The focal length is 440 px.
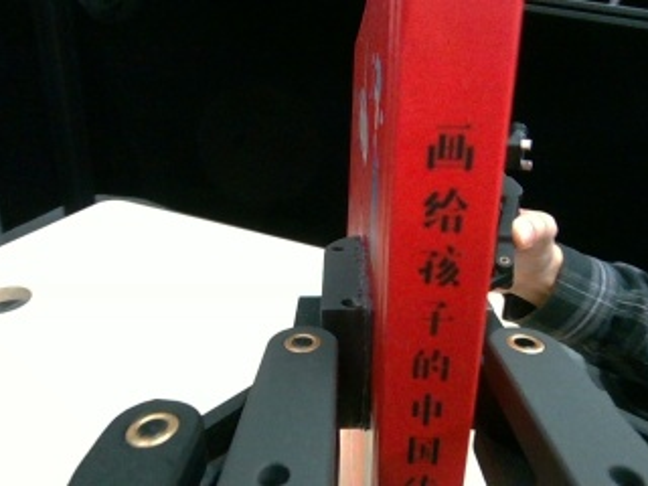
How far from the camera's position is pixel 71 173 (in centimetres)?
158.9

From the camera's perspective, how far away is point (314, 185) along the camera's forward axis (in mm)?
1439

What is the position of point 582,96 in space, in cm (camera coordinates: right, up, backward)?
(62.1, 35.3, -101.8)

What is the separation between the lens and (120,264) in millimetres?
513

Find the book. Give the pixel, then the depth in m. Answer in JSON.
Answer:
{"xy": [436, 252], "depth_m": 0.054}

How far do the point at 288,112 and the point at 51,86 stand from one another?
785 millimetres

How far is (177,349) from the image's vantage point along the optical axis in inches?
15.84

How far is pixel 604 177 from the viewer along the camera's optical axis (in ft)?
3.507

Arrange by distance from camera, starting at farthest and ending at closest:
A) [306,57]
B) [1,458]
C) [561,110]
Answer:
1. [306,57]
2. [561,110]
3. [1,458]

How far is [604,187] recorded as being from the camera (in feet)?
3.538

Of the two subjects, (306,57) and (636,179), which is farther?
(306,57)

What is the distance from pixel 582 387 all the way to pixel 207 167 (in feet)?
5.183

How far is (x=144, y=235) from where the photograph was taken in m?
0.575

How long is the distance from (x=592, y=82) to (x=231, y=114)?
1.035m

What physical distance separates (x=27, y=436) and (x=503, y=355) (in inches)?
14.00

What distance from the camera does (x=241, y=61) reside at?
1370 mm

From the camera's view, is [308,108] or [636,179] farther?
[308,108]

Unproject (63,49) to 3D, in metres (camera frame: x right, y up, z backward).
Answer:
(-0.827, 0.617, -1.439)
